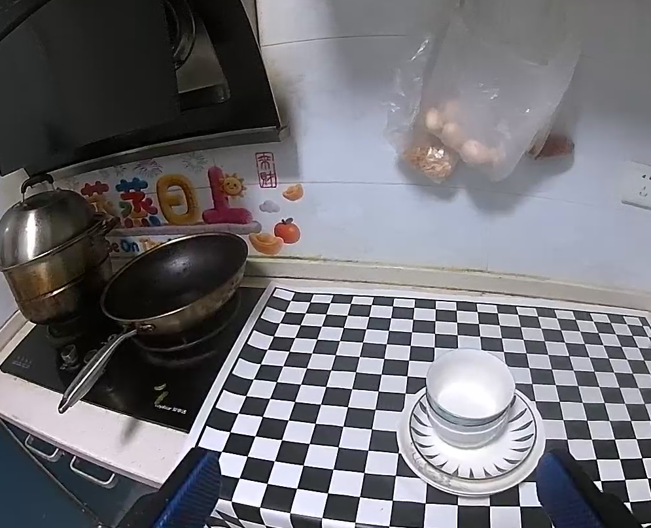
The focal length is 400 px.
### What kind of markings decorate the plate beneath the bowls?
Dark leaf-like strokes

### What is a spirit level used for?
It is used to check whether a surface is perfectly horizontal or vertical.

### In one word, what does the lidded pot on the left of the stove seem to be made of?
Metal

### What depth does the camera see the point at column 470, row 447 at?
43.2 centimetres

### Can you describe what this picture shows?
A kitchen counter with a pan and a steel pot on a black stove, white bowls stacked on plates on a checkered covering, and plastic bags of food hanging on the wall.

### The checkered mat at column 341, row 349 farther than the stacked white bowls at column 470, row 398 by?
23.1 centimetres

